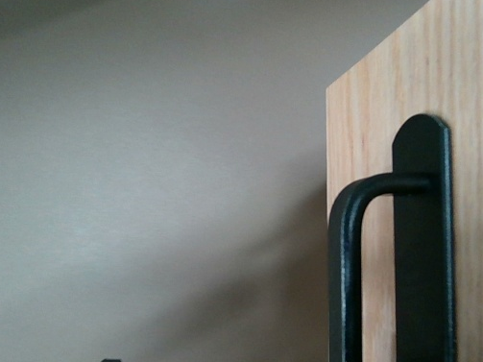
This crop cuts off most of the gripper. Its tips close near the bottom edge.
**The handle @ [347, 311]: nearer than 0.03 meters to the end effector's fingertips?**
No

